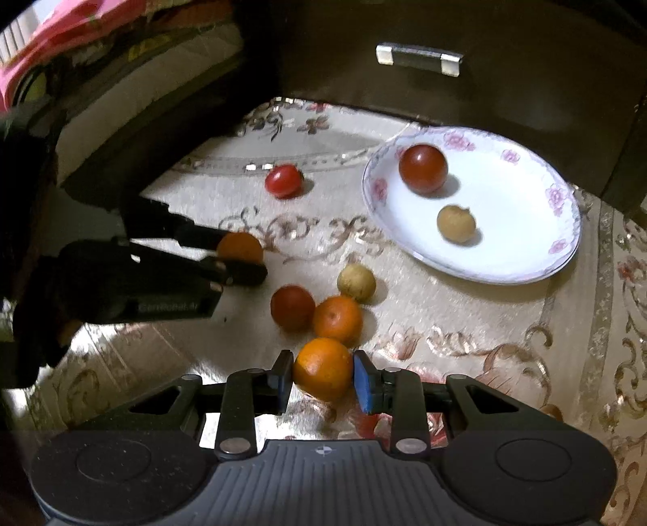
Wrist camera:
between the spot at (x=299, y=200) and the spot at (x=207, y=97) which is further from camera
Answer:
the spot at (x=207, y=97)
Checking: how far is the spot at (x=335, y=278) from my camera right now?
Answer:
around 21.5 centimetres
Which of these two is further from the camera: the spot at (x=310, y=159), the spot at (x=509, y=215)?
Answer:
the spot at (x=310, y=159)
What's the straight distance from the spot at (x=335, y=278) over to the spot at (x=207, y=97)?
Answer:
around 34.6 centimetres
